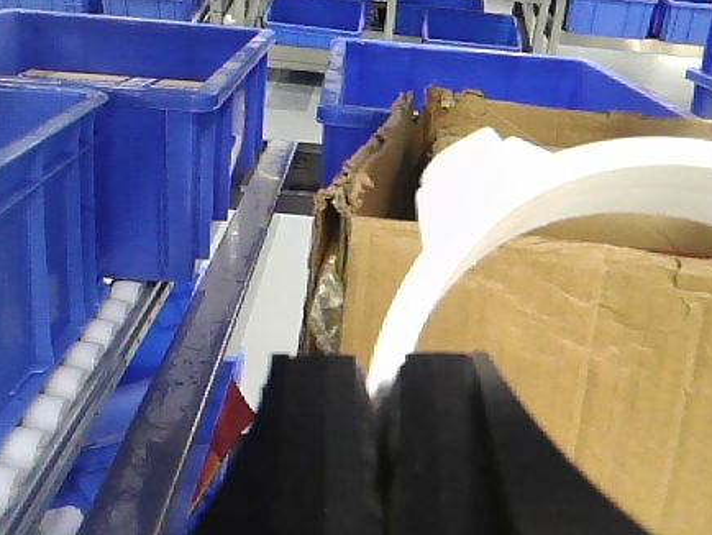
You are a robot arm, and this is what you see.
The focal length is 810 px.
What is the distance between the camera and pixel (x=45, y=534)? roughly 47.6 cm
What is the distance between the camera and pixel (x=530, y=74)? roughly 105.9 cm
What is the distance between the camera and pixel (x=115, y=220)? roughly 66.4 cm
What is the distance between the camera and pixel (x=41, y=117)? roughly 62.0 cm
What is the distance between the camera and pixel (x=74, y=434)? roughly 53.8 cm
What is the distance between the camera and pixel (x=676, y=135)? roughly 61.5 cm
